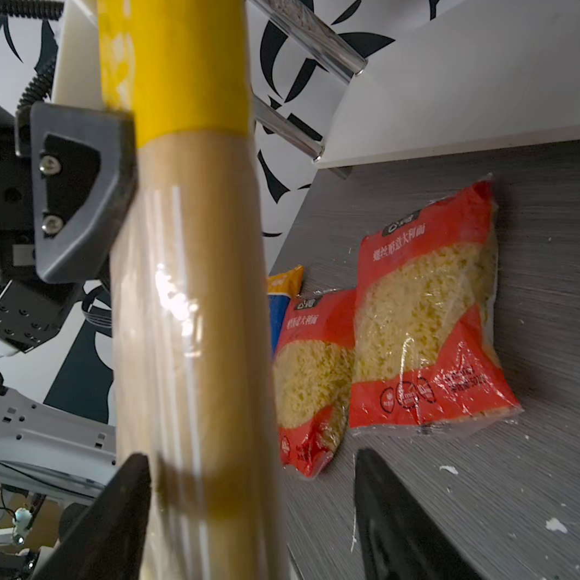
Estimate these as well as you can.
Check whether the width of the bag seen at (428, 371) is under 20 cm.
Answer: yes
Give me the depth of the bag seen at (428, 371). Report lengths in cm.
Answer: 30.9
